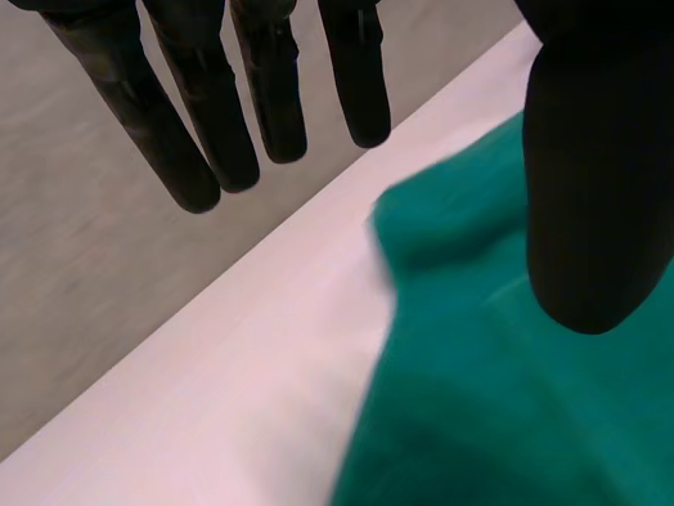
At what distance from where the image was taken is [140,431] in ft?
1.41

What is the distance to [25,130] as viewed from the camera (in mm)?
532

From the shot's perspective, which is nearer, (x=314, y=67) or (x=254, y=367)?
(x=254, y=367)

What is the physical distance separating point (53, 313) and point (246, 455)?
1.128 ft

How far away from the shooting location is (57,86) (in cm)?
54.2

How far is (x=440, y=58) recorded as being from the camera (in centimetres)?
79.3

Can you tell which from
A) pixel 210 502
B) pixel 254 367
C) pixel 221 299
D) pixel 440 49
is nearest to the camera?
pixel 210 502

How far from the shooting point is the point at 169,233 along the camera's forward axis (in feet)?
2.04

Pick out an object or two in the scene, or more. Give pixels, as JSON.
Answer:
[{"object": "towel", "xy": [560, 447]}]

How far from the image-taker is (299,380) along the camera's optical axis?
379 mm

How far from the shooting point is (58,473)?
1.468ft

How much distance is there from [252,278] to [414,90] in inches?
15.97

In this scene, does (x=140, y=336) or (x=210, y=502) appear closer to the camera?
(x=210, y=502)

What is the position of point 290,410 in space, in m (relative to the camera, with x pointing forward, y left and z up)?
(0.359, 0.033, -0.112)

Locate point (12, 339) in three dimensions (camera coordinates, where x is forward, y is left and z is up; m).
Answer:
(0.550, 0.350, -0.093)

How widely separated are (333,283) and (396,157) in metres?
0.24

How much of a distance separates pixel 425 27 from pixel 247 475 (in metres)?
0.69

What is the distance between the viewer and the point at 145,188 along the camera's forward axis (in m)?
0.60
